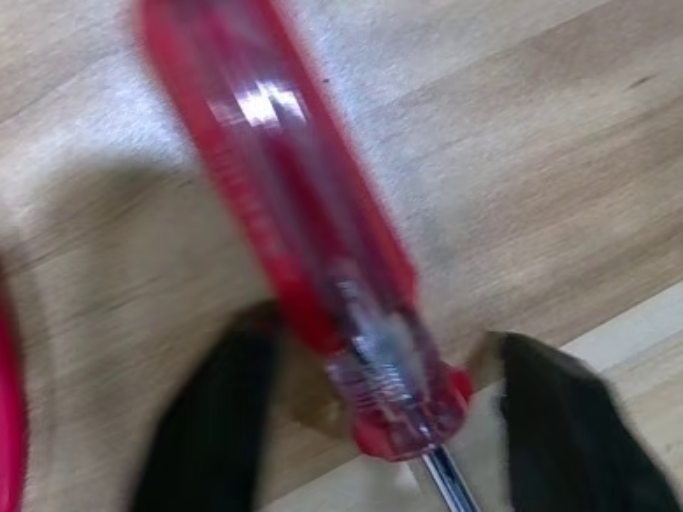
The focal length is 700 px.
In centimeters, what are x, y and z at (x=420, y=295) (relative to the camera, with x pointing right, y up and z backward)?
(1.4, -0.8, -12.9)

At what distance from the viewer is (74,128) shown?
4.66 inches

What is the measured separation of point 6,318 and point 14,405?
0.01 metres

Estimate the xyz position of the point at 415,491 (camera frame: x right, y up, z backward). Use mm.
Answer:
(14, -45, -130)

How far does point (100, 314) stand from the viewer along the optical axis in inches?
4.70

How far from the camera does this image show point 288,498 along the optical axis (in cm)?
12.7

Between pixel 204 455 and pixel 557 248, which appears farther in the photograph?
pixel 557 248

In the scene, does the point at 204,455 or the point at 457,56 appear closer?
the point at 204,455

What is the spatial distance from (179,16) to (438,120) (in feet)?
0.17

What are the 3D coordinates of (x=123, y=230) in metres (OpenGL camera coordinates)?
(-0.037, 0.004, -0.120)

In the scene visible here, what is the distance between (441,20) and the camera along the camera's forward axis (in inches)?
5.04

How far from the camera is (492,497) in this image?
132mm

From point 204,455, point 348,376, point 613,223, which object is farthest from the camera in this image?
point 613,223

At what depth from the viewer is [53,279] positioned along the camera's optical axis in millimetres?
118

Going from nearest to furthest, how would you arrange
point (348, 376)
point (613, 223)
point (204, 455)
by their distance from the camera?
point (204, 455), point (348, 376), point (613, 223)

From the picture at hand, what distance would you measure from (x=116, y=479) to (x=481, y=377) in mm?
70

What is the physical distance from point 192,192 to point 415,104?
0.04 metres

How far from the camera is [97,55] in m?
0.12

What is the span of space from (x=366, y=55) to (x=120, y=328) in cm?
6.5

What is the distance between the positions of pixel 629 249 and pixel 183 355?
0.09 m

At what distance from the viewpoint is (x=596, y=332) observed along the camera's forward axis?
0.14m

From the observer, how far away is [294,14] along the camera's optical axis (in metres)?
0.12

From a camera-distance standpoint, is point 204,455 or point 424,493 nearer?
point 204,455
